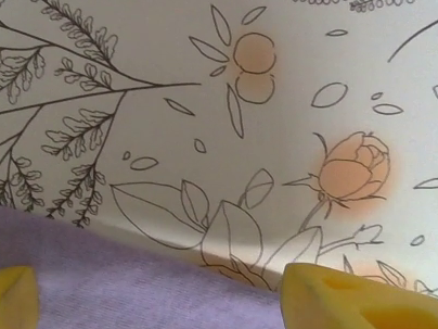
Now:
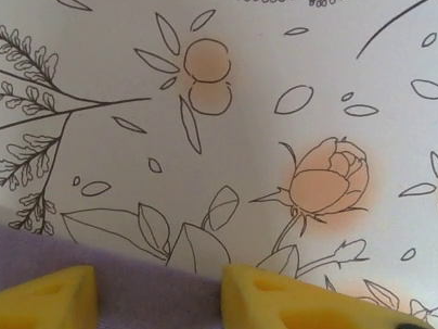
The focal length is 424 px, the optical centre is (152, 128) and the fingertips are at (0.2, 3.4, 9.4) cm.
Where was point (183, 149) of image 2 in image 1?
[227, 132]
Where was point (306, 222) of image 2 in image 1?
[331, 206]
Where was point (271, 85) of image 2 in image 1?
[310, 80]
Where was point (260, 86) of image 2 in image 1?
[300, 80]
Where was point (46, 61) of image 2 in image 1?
[105, 41]
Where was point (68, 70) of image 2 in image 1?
[126, 52]
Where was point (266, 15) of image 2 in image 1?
[311, 16]
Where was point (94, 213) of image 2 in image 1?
[141, 186]
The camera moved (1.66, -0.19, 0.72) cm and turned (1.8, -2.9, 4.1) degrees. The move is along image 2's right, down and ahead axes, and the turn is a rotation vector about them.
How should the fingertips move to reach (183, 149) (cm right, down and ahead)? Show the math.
In image 1: (227, 132)
Lens distortion: small
Corrected for the turn = (227, 132) rotated by (-1.8, 2.9, -4.1) degrees = (250, 139)
Shift in x = 250 - 183 = 67 px
Pixels from centre = 250 - 152 = 98 px
Depth = (focal length * move right - pixels from centre * move ahead) / shift = (424 * 1.66 - 98 * 0.72) / 67 = (703.84 - 70.56) / 67 = 633.28 / 67 = 9.5 cm
Right of the camera = (x - centre x) * depth / focal length = (183 - 152) * 9.5 / 424 = 0.7 cm
Down from the camera = (y - centre y) * depth / focal length = (149 - 128) * 9.5 / 424 = 0.5 cm
From the fingertips = (right, down, depth) - fingertips = (0.7, 0.5, 9.5) - (0.2, 3.4, 9.4) = (0.5, -2.9, 0.1) cm
Between the fingers? no
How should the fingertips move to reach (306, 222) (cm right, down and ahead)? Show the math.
In image 1: (331, 206)
Lens distortion: small
Corrected for the turn = (331, 206) rotated by (-1.8, 2.9, -4.1) degrees = (364, 208)
Shift in x = 364 - 306 = 58 px
Pixels from centre = 364 - 152 = 212 px
Depth = (focal length * move right - pixels from centre * move ahead) / shift = (424 * 1.66 - 212 * 0.72) / 58 = (703.84 - 152.64) / 58 = 551.2 / 58 = 9.5 cm
Right of the camera = (x - centre x) * depth / focal length = (306 - 152) * 9.5 / 424 = 3.5 cm
Down from the camera = (y - centre y) * depth / focal length = (222 - 128) * 9.5 / 424 = 2.1 cm
From the fingertips = (right, down, depth) - fingertips = (3.5, 2.1, 9.5) - (0.2, 3.4, 9.4) = (3.3, -1.3, 0.1) cm
Between the fingers? maybe
